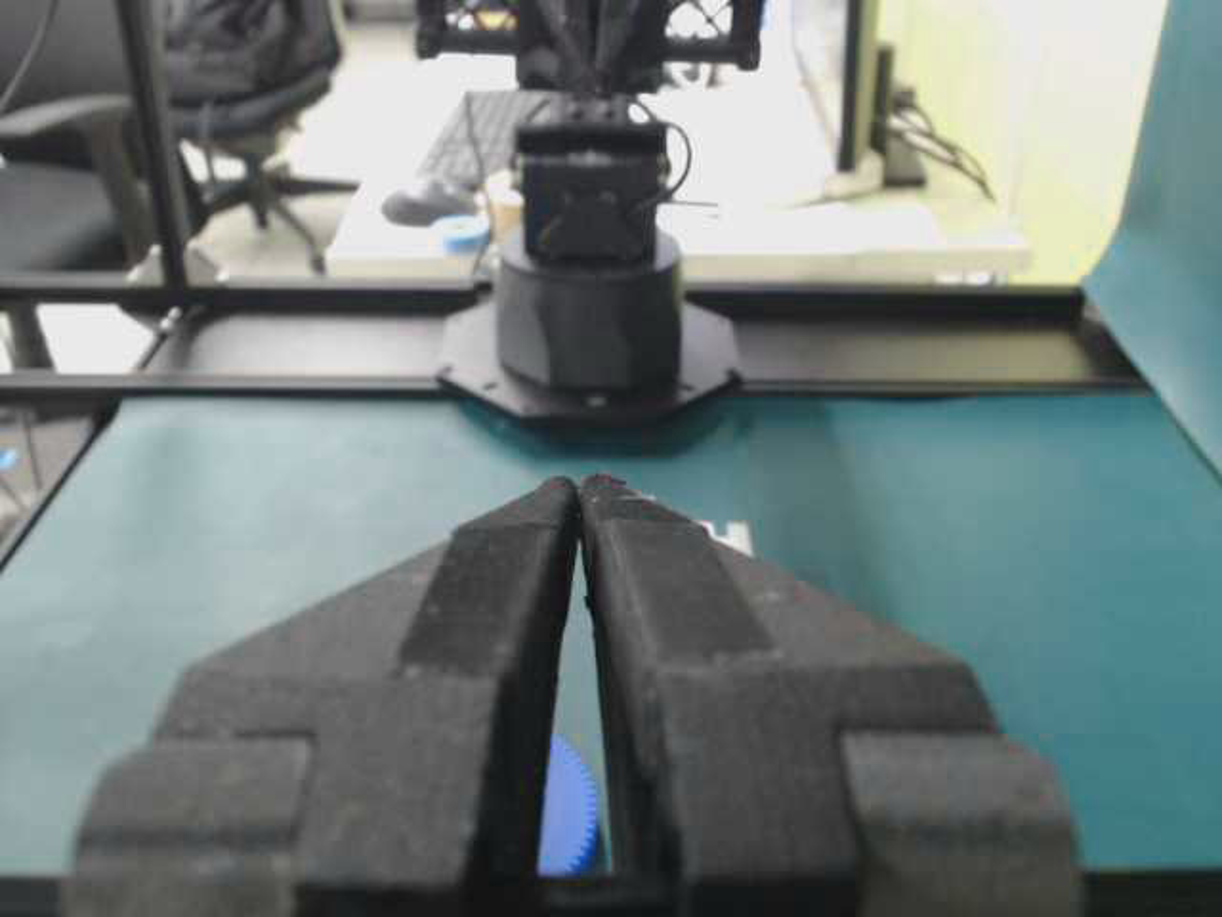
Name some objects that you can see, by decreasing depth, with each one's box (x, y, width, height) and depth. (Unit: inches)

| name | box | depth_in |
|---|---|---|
| black office chair | [172, 0, 185, 273] | 100.7 |
| black office chair | [0, 0, 153, 369] | 76.0 |
| computer monitor | [790, 0, 90, 172] | 50.5 |
| black computer mouse | [382, 174, 97, 53] | 46.1 |
| blue round lid | [432, 216, 59, 38] | 44.2 |

